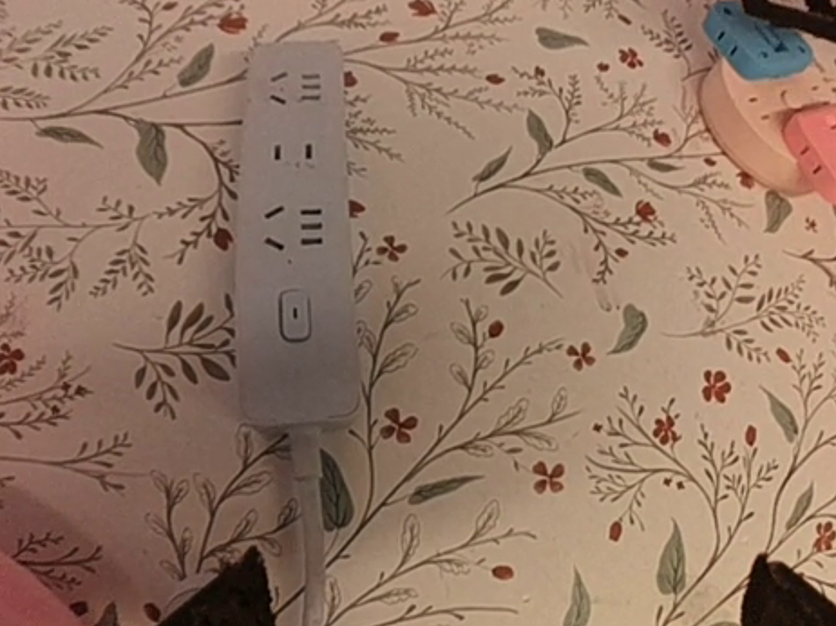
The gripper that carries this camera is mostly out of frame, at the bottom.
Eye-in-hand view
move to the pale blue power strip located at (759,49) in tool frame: right: 14.5 cm, up: 7.6 cm and forward: 28.6 cm
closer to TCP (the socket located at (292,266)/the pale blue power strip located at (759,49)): the socket
